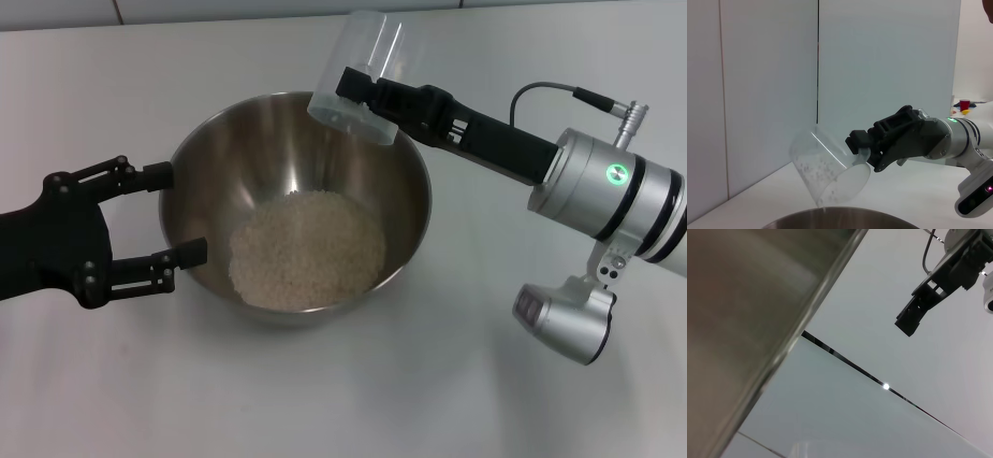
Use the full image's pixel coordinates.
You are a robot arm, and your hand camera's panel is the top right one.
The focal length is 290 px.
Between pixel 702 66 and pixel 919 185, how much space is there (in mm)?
525

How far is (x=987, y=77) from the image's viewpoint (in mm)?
2376

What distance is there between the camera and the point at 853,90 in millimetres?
908

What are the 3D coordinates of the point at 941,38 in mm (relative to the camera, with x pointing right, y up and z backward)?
(281, 210, -791)

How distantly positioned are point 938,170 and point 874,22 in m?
0.45

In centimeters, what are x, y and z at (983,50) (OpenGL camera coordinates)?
(117.2, 52.6, -235.7)

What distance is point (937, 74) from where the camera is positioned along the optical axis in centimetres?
80.9

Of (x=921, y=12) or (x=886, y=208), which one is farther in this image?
(x=921, y=12)

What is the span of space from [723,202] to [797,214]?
0.28 m

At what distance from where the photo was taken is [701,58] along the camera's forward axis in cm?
50.4

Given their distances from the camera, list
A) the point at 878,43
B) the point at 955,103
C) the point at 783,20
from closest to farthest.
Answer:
the point at 783,20, the point at 878,43, the point at 955,103

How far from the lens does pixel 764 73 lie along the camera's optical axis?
0.67 m

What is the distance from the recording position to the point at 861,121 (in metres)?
0.91

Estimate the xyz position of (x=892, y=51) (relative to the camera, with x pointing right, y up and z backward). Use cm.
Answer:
(16.0, 18.7, -84.3)

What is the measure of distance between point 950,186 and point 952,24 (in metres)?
0.42

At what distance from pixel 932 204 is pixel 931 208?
18mm

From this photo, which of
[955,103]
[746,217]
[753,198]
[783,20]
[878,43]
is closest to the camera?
[746,217]

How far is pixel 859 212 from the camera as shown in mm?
379

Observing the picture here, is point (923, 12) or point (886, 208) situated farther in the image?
point (923, 12)

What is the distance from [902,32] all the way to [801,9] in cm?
28.8

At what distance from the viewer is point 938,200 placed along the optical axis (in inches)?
24.00

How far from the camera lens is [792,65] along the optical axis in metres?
0.79

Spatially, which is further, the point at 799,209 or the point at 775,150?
the point at 775,150
